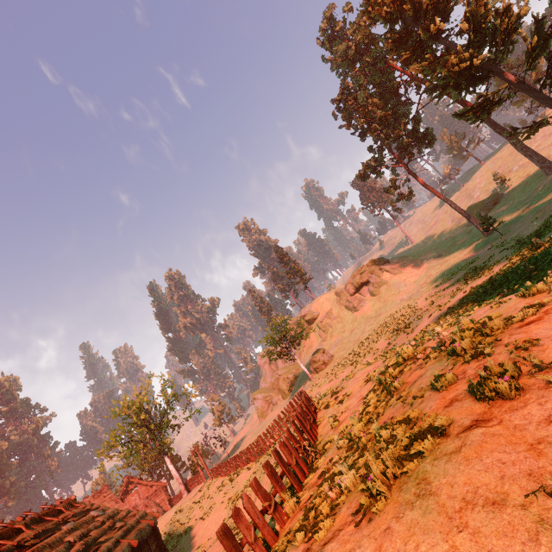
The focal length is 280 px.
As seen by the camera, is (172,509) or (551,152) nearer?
(172,509)

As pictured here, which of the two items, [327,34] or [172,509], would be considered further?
[327,34]

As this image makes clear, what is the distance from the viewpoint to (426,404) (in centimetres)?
580

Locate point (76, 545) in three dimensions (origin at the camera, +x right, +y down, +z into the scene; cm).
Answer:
(-1004, 1355, 1388)

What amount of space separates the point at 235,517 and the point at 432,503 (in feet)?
15.8

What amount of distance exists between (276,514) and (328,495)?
176 centimetres

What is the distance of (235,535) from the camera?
53.9 feet

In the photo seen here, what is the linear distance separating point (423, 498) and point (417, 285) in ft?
130

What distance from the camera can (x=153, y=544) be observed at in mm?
18844

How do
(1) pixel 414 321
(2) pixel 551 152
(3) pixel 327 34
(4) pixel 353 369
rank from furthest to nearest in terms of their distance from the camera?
(3) pixel 327 34
(2) pixel 551 152
(4) pixel 353 369
(1) pixel 414 321

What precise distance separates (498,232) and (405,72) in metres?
27.7

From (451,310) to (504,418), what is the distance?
706 inches

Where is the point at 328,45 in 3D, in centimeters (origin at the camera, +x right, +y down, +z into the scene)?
(883, -3905, 4672)

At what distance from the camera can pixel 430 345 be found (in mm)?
9375

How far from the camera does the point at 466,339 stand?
703 centimetres

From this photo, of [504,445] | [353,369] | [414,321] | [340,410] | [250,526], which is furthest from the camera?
[353,369]

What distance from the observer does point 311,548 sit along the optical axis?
15.7ft

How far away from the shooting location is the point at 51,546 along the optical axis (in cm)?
1324

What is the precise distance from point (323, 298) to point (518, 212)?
1315 inches

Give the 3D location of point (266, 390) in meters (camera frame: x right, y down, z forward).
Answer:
(-2.00, 23.10, 55.78)

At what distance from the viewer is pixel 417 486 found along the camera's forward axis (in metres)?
3.98

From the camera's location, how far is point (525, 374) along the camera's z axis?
16.0 ft

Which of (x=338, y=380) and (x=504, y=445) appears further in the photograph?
(x=338, y=380)
